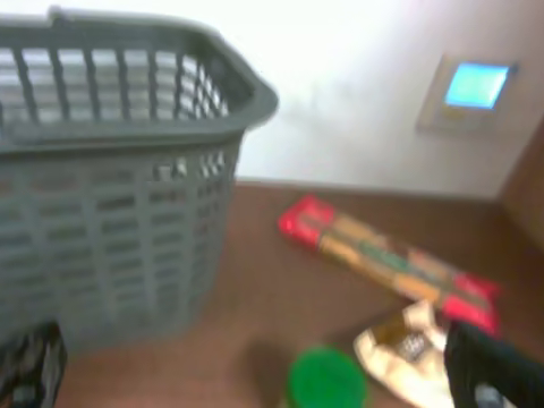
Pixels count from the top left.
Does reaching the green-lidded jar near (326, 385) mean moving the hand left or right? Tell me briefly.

Right!

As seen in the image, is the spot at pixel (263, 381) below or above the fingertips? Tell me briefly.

In the image, the spot at pixel (263, 381) is below the fingertips.

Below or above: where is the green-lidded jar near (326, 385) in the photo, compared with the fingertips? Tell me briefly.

The green-lidded jar near (326, 385) appears below the fingertips in the photo.

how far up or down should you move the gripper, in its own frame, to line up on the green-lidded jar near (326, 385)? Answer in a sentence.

Moving 0.195 metres down aligns it.

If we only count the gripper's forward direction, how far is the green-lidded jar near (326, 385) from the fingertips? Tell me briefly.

Roughly 0.144 metres ahead of the tips.

